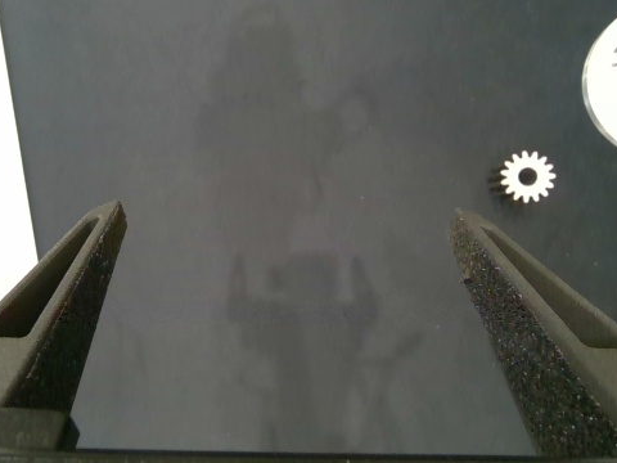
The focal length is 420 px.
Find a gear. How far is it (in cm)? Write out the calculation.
Location: (527, 175)
Edges: (507, 162), (547, 191)
Size in pixels = √((547 − 507)² + (191 − 162)²) = 49 px
Real size ≈ 4.1 cm
Distance = focal length × real size ÷ size in pixels = 420 × 4.1 ÷ 49 = 35.1 cm
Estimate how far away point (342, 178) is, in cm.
38.7
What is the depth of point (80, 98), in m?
0.42
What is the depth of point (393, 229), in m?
0.38
